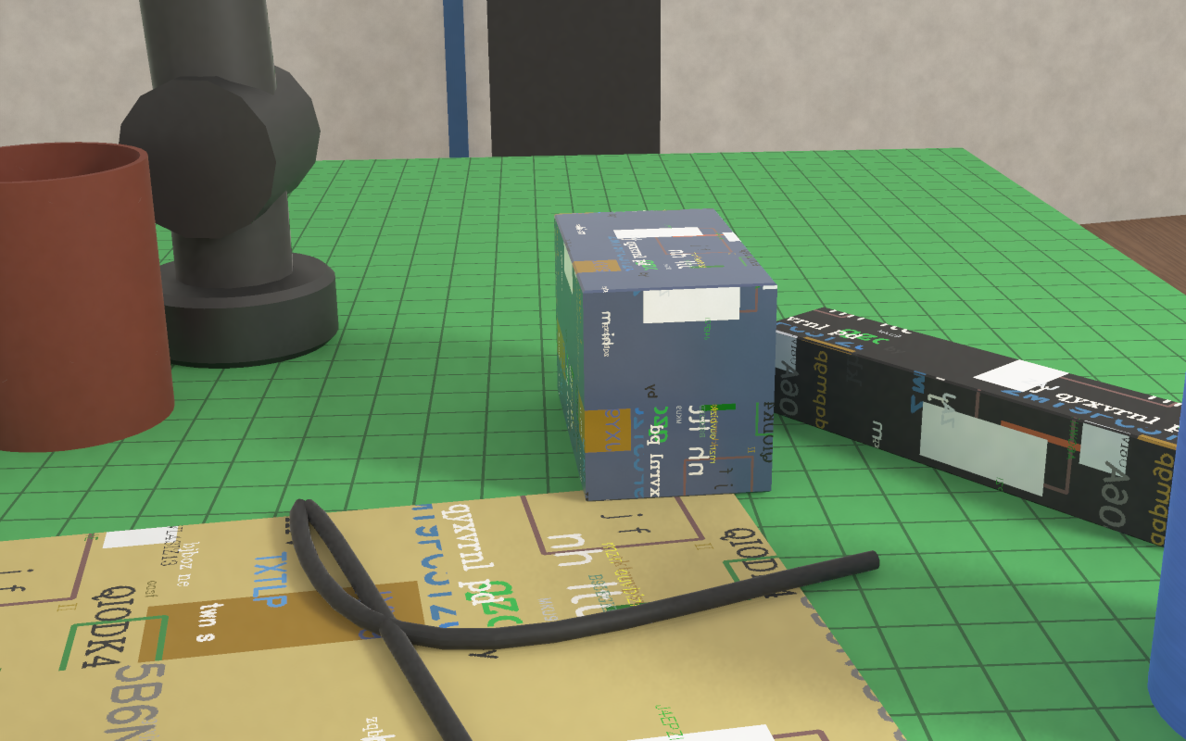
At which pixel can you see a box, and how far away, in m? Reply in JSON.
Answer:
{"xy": [664, 354], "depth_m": 0.544}

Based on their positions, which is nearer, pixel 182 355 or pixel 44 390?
pixel 44 390

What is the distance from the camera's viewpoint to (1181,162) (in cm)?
374.9

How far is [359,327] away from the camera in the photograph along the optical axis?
0.775 meters

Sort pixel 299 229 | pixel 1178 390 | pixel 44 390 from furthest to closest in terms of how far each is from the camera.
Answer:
pixel 299 229
pixel 1178 390
pixel 44 390

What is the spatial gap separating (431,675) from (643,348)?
0.159 metres

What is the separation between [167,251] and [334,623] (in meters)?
0.515

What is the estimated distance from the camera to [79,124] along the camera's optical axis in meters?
2.944

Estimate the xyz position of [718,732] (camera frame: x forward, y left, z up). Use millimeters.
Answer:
(413, -35, -99)

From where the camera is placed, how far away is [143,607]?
19.12 inches

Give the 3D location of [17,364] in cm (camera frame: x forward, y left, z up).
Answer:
(60.4, 23.2, 0.2)

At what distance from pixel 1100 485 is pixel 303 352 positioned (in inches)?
14.91

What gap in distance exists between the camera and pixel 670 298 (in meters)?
0.537

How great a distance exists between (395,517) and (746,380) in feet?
0.453

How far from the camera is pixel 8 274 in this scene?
0.592 metres

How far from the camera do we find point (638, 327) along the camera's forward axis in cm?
54.0

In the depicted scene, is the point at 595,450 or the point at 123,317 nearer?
the point at 595,450

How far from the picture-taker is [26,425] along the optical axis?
0.613 m
